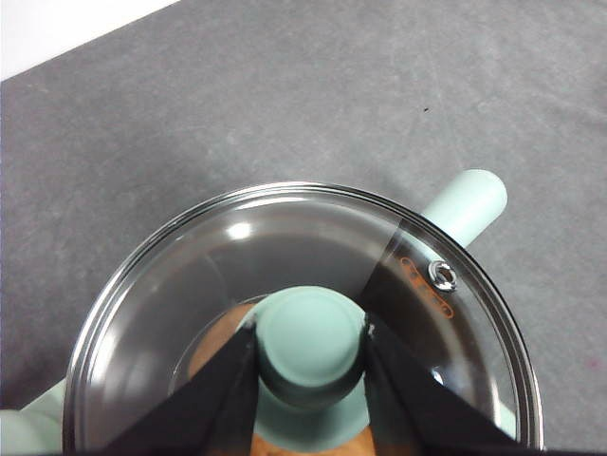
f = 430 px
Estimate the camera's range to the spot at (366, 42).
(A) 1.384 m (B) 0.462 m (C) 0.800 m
B
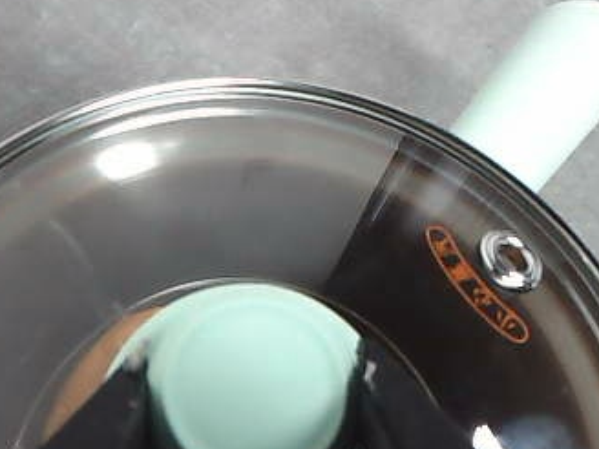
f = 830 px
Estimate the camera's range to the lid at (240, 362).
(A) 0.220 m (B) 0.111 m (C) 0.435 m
B
